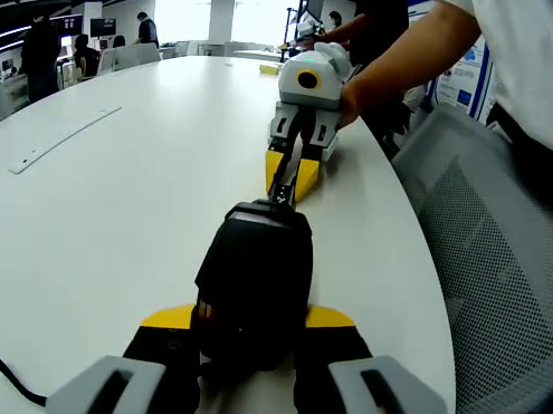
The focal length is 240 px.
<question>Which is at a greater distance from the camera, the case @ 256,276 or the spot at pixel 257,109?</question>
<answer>The spot at pixel 257,109</answer>
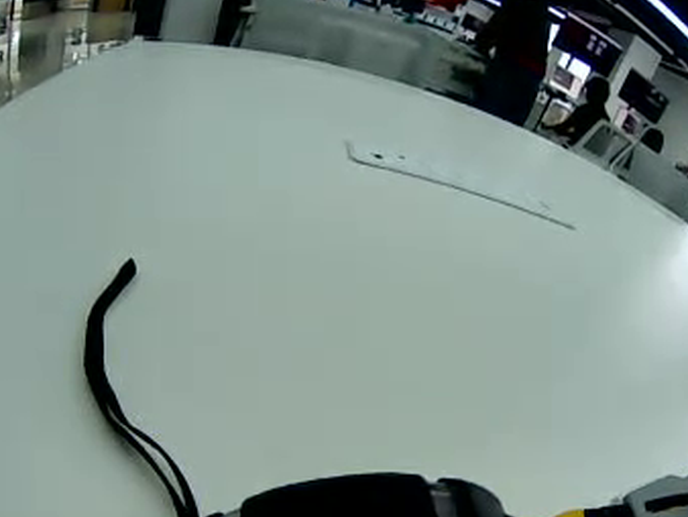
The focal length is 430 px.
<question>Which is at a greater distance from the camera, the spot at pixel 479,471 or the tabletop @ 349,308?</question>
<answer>The tabletop @ 349,308</answer>
